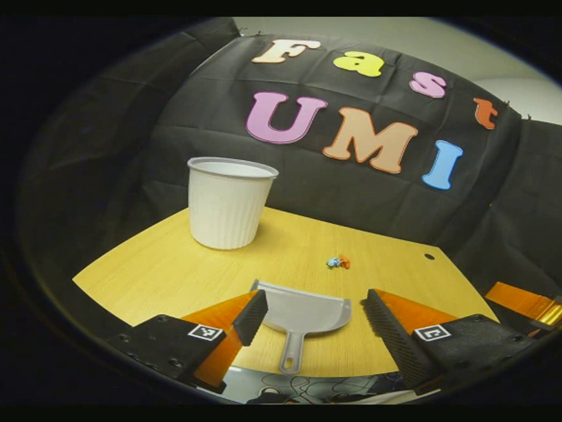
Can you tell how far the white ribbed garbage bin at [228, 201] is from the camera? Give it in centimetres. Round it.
around 38 cm
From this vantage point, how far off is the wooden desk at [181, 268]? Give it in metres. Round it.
around 0.36 m
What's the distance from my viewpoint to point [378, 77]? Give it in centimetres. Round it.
around 50 cm
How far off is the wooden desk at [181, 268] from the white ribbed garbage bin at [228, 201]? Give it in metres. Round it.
around 0.18 m
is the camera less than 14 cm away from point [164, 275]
no
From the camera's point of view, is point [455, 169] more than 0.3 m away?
yes
